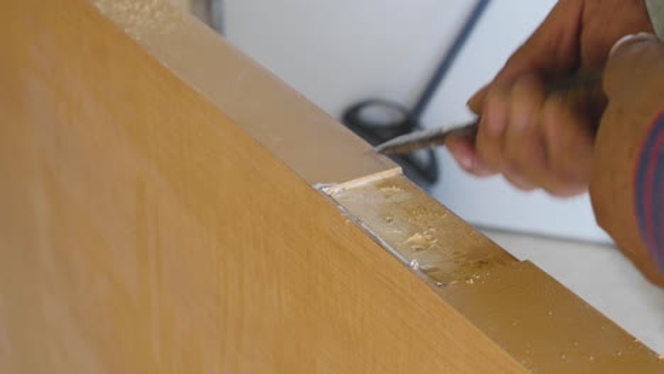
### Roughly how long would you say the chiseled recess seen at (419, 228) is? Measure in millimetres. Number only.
93

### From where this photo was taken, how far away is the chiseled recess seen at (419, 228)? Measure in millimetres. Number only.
599

